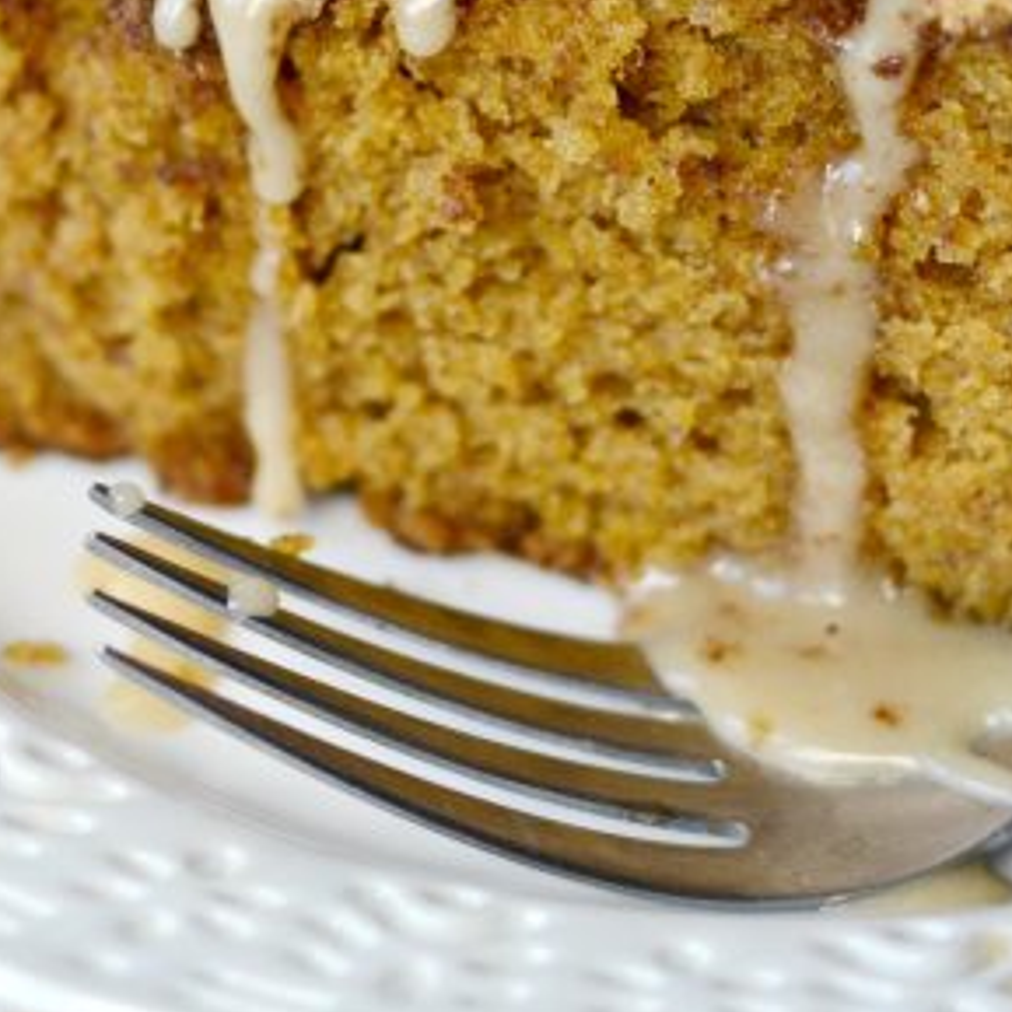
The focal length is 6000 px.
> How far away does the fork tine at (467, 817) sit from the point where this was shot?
It's about 14.8 inches away.
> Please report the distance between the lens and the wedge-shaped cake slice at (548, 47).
15.6 inches.
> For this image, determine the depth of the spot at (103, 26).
Roughly 16.0 inches from the viewpoint.
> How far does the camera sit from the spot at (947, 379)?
Somewhere near 15.7 inches.
